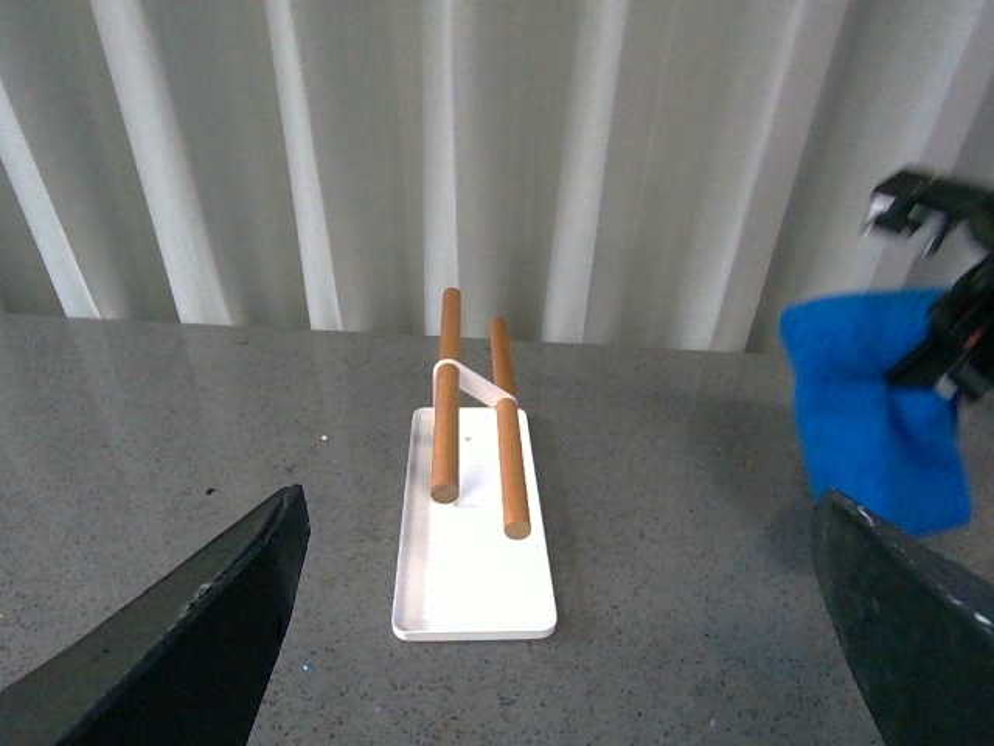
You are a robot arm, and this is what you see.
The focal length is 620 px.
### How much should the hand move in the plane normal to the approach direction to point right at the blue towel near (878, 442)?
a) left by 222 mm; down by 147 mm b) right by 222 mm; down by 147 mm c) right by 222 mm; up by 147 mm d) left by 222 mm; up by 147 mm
b

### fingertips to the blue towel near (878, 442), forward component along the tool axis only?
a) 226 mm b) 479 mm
a

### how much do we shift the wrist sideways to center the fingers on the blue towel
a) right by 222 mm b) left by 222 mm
a

